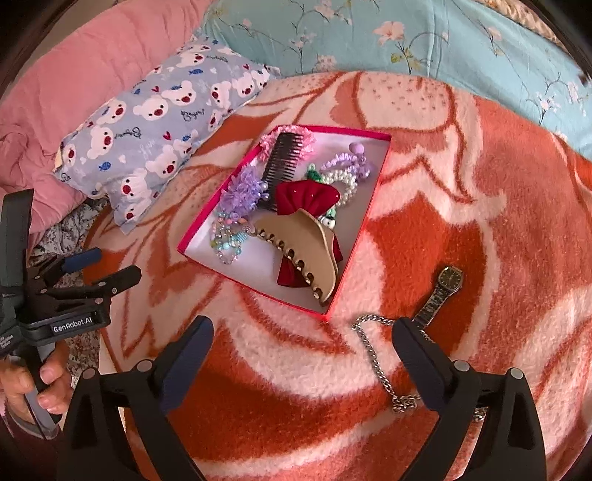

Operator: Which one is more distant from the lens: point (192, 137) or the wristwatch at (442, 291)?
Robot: point (192, 137)
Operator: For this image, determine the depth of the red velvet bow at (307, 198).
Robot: 10.2 in
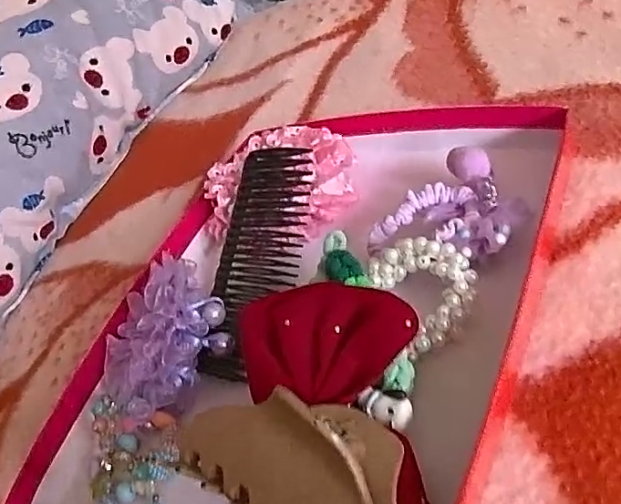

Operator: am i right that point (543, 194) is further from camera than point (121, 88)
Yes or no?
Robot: no
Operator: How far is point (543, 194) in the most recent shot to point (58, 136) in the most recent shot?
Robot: 15.3 in
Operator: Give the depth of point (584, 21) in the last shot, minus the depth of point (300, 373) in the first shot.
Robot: 6.1 in
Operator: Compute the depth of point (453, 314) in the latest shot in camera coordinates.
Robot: 8.5 in
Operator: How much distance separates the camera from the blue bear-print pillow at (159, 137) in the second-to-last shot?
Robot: 13.6 in
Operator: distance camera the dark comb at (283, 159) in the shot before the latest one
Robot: 12.6 in
